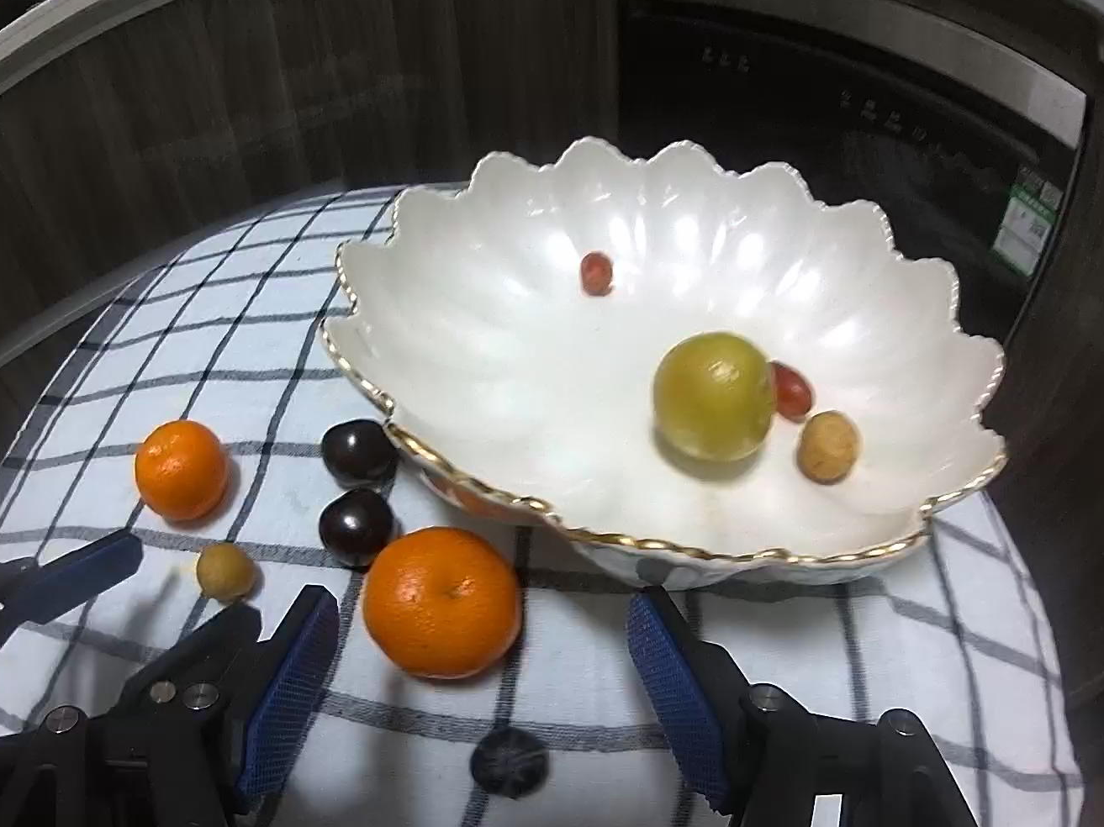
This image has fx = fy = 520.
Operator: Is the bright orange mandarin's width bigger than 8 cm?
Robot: nope
